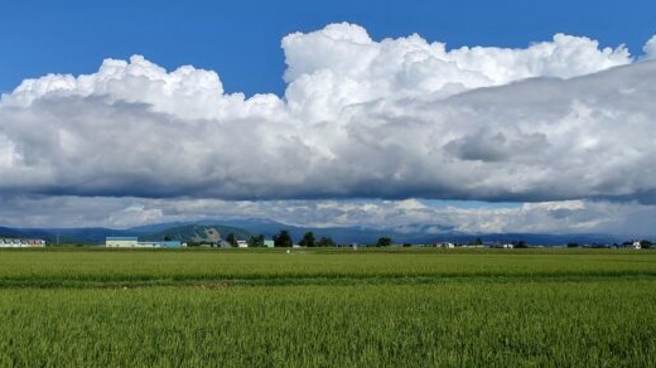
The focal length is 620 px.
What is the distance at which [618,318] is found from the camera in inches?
587

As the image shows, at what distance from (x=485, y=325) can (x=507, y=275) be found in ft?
101

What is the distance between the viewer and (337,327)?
12723 millimetres

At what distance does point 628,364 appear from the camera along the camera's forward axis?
9305mm

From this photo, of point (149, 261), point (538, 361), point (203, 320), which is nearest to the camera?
point (538, 361)

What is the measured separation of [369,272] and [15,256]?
1996 inches

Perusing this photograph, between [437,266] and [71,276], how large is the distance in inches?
1136

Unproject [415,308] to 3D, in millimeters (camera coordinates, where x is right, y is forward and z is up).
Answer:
(2311, 17018, -3363)

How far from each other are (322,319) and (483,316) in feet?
12.7

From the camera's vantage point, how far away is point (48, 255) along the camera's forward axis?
77443 millimetres

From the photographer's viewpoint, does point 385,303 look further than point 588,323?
Yes

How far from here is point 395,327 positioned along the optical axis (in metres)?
12.7

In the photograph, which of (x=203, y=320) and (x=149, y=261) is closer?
(x=203, y=320)

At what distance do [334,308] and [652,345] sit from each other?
8.13 metres

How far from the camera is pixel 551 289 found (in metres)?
26.1

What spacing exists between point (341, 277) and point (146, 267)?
15552 mm

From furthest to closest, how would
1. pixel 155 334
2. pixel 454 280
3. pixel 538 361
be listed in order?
1. pixel 454 280
2. pixel 155 334
3. pixel 538 361

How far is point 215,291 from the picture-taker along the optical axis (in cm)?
2313

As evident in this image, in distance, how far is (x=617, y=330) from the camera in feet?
41.8

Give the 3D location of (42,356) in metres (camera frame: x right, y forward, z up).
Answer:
(-4.30, 9.08, -2.59)

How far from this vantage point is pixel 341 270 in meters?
44.6

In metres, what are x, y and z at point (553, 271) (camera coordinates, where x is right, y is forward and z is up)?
(16.07, 46.05, -6.33)
